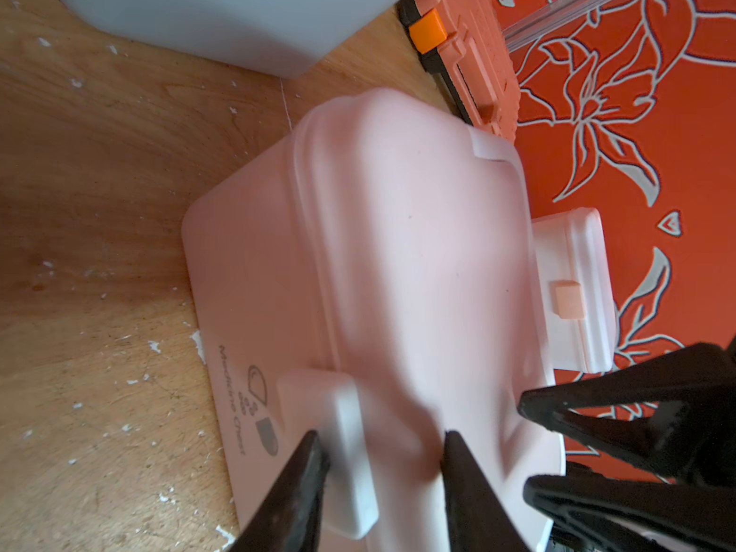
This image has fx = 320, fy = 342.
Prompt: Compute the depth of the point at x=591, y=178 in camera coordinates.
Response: 61.7 centimeters

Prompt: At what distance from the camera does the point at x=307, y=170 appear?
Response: 10.0 centimeters

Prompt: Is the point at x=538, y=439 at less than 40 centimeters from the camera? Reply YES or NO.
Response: YES

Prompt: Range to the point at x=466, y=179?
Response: 12.8 centimeters

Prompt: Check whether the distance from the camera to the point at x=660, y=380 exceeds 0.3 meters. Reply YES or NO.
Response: NO

